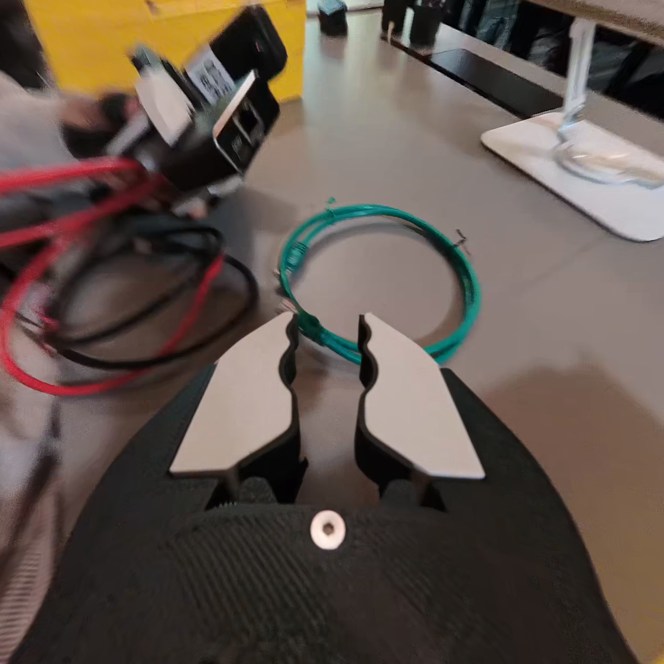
Q1. Is it the case that the surface at (6, 454) is closer to the camera than the table at (394, 148)?
[A] No [B] Yes
A1. B

Q2. Is the distance from the camera to the surface at (439, 87) greater than the distance to the surface at (627, 453)?
[A] Yes [B] No
A2. A

Q3. Check: the surface at (600, 614) nearer than 100 mm to camera?
[A] Yes [B] No
A3. A

Q4. What's the depth to the surface at (623, 266)?
[A] 418 mm [B] 101 mm [C] 163 mm [D] 261 mm
A4. D

